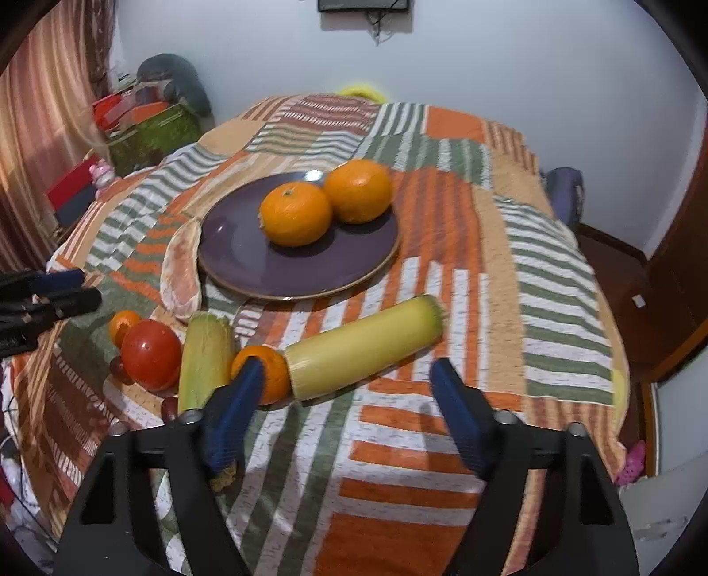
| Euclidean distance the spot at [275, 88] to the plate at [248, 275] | 1395 millimeters. |
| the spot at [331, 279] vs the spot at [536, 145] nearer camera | The spot at [331, 279]. |
